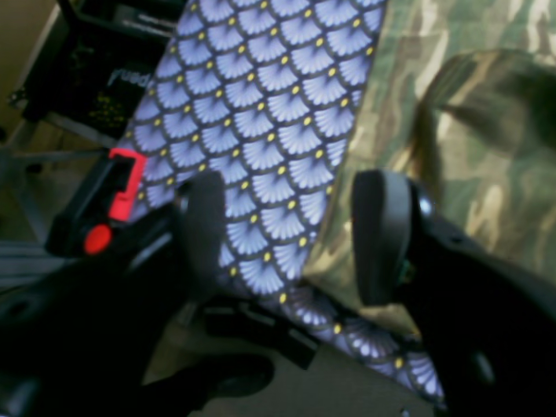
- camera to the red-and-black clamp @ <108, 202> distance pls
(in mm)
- approximately 245 millimeters
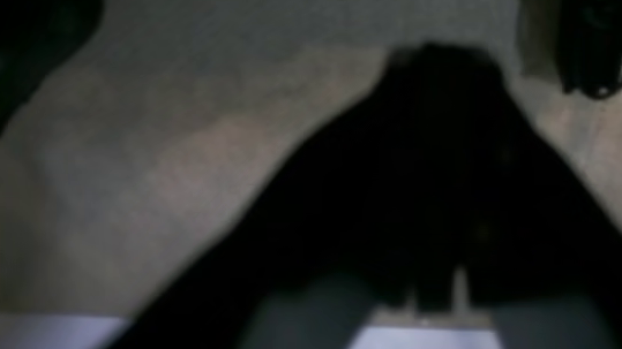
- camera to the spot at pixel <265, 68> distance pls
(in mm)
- approximately 783 millimeters
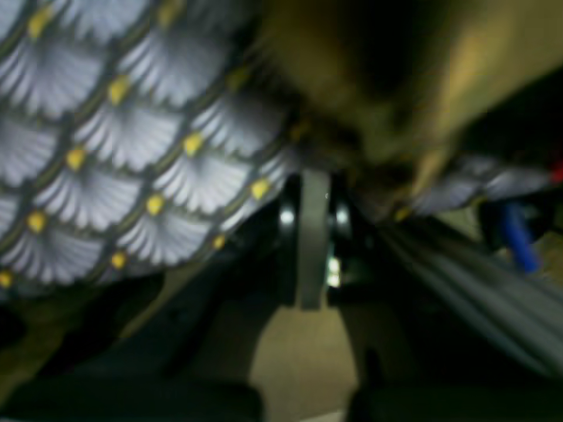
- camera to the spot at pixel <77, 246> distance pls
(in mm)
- approximately 123 millimeters
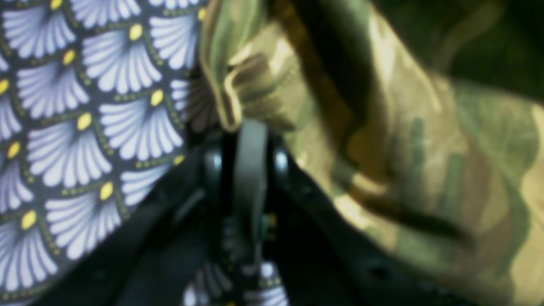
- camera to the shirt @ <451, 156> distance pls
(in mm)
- approximately 118 millimeters
